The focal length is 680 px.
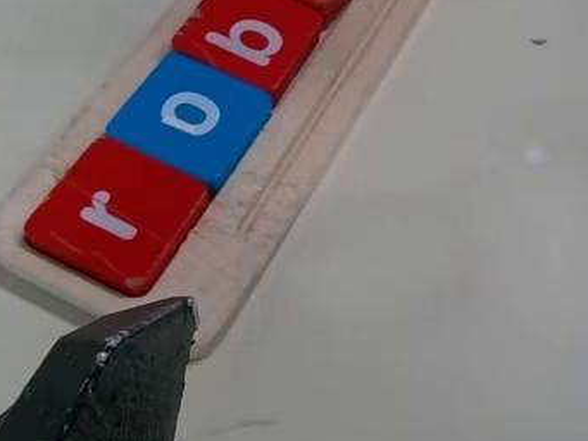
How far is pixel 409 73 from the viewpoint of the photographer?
199mm

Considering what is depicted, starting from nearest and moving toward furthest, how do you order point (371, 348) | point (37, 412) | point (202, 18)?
point (37, 412)
point (371, 348)
point (202, 18)

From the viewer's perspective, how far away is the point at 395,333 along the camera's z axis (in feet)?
0.526

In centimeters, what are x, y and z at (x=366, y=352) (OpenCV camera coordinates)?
(1.7, 3.1, 15.8)

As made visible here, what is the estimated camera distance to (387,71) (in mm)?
199

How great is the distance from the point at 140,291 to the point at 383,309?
0.186 ft

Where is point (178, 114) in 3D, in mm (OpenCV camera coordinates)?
(-29, -27, 179)

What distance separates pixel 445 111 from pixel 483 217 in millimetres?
35

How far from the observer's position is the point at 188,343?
104 millimetres

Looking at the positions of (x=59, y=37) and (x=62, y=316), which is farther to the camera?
(x=59, y=37)

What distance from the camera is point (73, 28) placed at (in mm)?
204

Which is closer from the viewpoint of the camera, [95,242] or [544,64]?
[95,242]

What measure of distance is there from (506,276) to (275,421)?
6.8cm

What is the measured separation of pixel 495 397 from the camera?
0.153 meters

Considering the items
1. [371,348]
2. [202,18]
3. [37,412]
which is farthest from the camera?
[202,18]

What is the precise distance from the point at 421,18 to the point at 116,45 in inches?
3.53

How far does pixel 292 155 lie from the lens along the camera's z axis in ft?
0.600

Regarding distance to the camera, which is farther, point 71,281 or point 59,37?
point 59,37

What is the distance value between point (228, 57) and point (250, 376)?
0.085 meters

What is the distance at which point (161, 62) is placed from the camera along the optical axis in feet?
0.613

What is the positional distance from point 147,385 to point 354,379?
7.9 cm

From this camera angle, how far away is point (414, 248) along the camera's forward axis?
0.563 feet

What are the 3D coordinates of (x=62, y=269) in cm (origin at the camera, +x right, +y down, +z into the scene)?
(-5.3, 1.2, 16.5)
